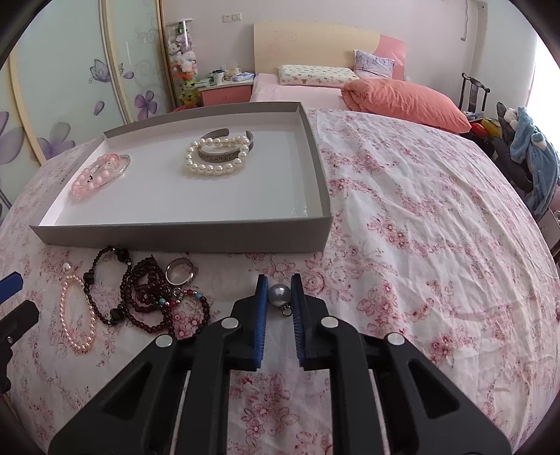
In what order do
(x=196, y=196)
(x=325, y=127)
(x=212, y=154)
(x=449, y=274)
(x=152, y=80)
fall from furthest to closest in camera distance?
(x=152, y=80) > (x=325, y=127) > (x=212, y=154) > (x=196, y=196) > (x=449, y=274)

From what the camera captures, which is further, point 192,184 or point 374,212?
point 192,184

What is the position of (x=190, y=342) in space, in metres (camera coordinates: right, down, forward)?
(-0.034, 0.045, 0.070)

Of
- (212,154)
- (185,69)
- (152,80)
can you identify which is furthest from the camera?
(185,69)

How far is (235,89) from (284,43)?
648 millimetres

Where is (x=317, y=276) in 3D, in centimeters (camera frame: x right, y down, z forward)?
(2.4, 3.1, 13.3)

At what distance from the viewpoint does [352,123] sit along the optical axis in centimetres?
28.5

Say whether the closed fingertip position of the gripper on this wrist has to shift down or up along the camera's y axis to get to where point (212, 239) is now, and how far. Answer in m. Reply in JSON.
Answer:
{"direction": "up", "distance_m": 0.029}

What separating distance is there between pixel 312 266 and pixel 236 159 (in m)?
0.124

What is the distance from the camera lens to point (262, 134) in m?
0.246

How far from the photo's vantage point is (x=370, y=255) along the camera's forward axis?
0.456ft

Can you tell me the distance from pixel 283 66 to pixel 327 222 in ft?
6.377

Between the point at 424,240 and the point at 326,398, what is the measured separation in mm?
138

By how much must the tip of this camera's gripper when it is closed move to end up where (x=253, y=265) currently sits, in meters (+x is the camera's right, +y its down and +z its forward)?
(-0.018, -0.012, 0.009)

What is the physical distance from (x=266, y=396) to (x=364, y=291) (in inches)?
3.38

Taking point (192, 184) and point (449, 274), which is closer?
point (449, 274)

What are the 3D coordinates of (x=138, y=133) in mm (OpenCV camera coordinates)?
(-218, -143, 257)

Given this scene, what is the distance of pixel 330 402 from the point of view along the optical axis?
0.273 feet

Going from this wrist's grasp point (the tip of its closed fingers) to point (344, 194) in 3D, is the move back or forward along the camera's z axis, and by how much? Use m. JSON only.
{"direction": "forward", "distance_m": 0.051}

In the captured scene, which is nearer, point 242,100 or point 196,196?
point 196,196

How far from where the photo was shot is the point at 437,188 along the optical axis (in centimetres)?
19.2

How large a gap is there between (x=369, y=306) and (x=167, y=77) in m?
2.402

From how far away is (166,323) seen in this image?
4.27 inches

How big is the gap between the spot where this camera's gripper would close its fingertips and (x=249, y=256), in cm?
3.0

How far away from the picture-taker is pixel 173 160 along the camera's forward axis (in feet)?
0.720

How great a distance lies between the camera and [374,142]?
9.78 inches

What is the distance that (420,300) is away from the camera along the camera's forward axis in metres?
0.116
